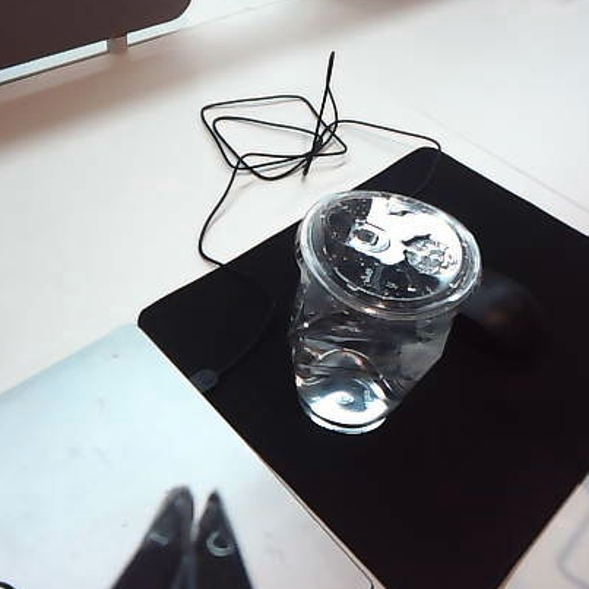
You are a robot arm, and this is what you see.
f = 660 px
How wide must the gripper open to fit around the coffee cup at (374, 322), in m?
I'd estimate 0.086m.
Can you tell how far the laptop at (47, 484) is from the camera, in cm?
37.6cm.
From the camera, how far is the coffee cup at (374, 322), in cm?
About 34.2cm from the camera.
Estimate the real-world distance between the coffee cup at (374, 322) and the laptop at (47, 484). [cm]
That's roughly 20.6cm.
